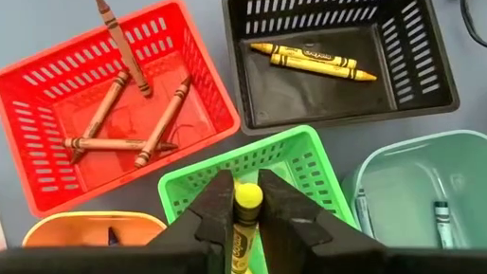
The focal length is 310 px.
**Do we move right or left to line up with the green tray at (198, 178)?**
Left

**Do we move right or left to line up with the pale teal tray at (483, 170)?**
Right

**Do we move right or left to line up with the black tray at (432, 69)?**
Right

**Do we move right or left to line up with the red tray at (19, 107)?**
Left

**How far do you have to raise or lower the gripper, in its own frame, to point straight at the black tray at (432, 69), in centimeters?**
2.1 cm up

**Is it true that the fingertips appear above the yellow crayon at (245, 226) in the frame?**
Yes

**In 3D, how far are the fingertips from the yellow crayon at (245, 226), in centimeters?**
Around 1.8 cm

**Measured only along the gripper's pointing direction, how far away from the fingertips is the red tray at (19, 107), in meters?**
Around 0.126 m

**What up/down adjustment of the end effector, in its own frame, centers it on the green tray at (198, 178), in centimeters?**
5.3 cm down

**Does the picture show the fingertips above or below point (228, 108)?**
Below

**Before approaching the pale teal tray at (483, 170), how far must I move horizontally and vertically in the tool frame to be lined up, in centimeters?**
17.7 cm right / 4.3 cm down

